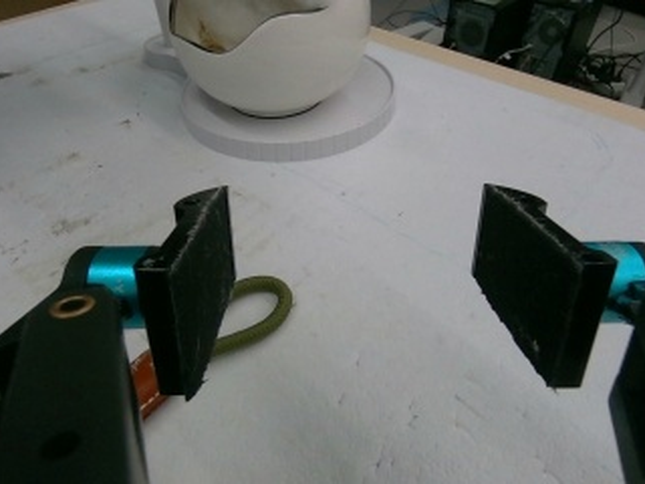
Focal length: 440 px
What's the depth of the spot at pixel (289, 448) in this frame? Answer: 7 in
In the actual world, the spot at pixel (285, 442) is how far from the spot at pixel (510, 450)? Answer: 3 in
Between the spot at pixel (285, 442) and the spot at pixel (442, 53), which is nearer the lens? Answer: the spot at pixel (285, 442)
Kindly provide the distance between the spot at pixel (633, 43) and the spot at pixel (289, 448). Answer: 91 in
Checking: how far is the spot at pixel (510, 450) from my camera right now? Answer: 6 in
